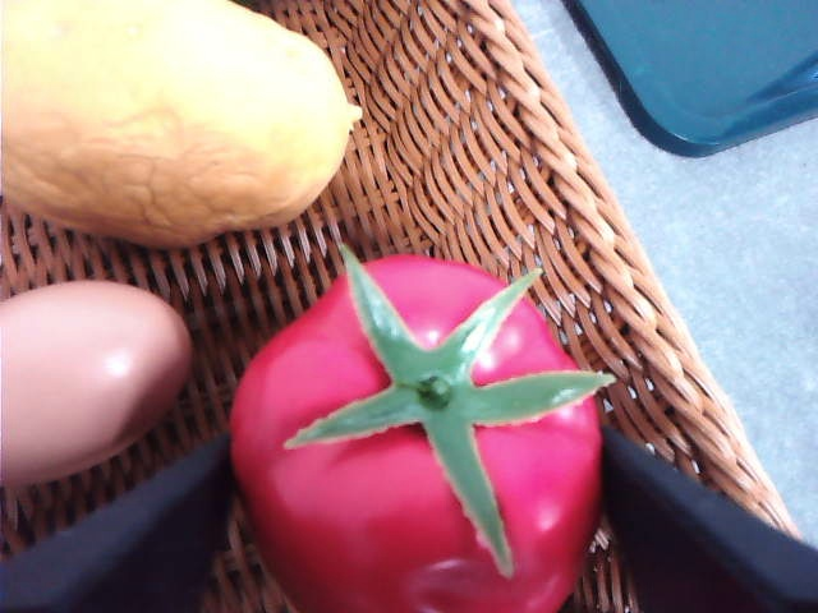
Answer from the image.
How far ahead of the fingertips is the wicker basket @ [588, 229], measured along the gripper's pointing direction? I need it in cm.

around 3.2 cm

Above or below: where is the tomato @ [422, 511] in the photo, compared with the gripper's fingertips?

below

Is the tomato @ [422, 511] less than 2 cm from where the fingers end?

no

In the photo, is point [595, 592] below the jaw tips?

yes

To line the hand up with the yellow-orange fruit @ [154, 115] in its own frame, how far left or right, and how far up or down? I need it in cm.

left by 6.0 cm, up by 6.5 cm

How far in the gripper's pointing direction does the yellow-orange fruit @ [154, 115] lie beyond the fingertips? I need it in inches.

around 1.3 in

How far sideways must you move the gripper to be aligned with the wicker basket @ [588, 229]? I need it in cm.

right by 4.0 cm

